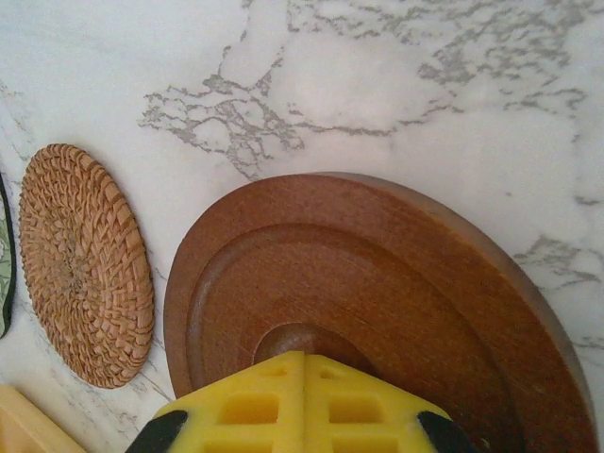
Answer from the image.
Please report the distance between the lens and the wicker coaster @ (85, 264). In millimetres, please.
153 mm.

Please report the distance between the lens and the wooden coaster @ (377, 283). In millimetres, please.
74 mm.

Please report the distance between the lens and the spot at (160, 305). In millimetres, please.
135 mm.

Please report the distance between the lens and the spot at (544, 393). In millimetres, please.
61 mm.

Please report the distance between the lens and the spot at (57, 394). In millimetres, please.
208 mm.

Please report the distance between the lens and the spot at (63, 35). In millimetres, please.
143 mm.

